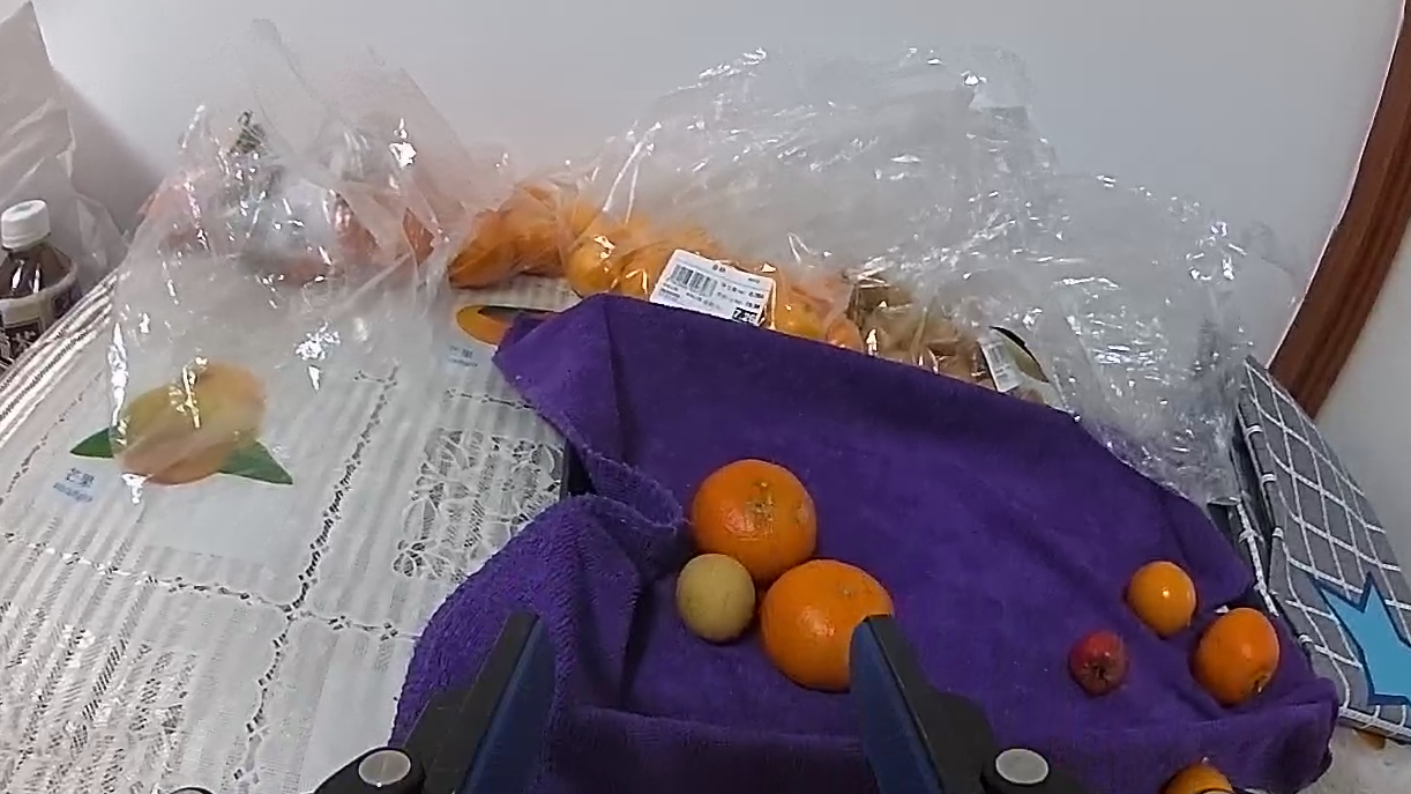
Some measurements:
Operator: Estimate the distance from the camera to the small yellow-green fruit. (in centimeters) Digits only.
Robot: 19.8
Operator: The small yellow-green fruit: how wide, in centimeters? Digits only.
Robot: 2.3
